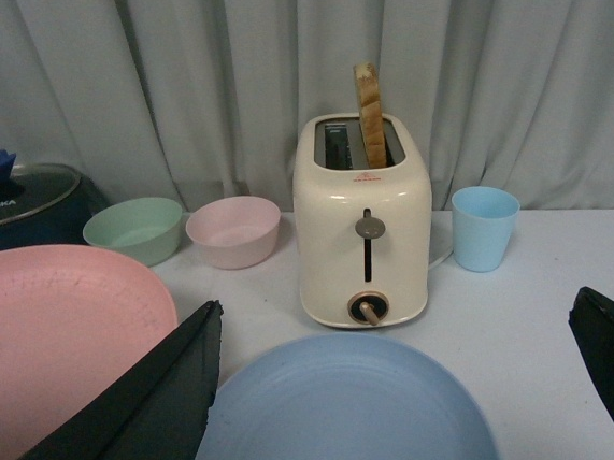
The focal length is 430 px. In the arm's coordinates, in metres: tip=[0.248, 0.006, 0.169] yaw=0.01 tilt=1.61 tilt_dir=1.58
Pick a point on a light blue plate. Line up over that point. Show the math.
Light blue plate: at (344, 396)
Going straight down, the gripper lands: below the image
Offset right in the image: about -0.015 m
Offset up in the image: about 0.168 m
Image right, in the arm's axes = (cos(yaw), sin(yaw)) = (cos(0.01), sin(0.01)) = (1.000, 0.010)
Image up, in the arm's axes = (-sin(yaw), cos(yaw)) = (-0.010, 1.000)
Move = offset right * image right + offset up * image up = -0.015 * (1.000, 0.010) + 0.168 * (-0.010, 1.000) = (-0.017, 0.168) m
Target = tip + move = (0.248, 0.006) + (-0.017, 0.168) = (0.231, 0.174) m
Length of the move = sqrt((-0.017)^2 + 0.168^2) = 0.169 m
Lined up already (within 0.02 m)? 0.169 >= 0.02, so no
